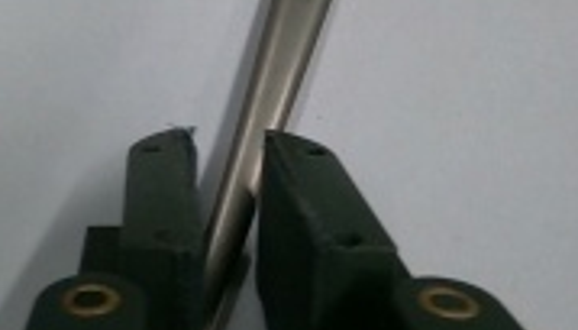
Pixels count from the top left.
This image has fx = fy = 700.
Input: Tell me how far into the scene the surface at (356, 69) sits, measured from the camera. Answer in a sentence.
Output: The surface at (356, 69) is at a depth of 5 inches.
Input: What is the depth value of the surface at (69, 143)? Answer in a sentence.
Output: The estimated depth of the surface at (69, 143) from the camera is 5 inches.
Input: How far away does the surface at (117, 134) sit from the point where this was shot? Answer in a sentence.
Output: The range from the camera to the surface at (117, 134) is 5 inches.
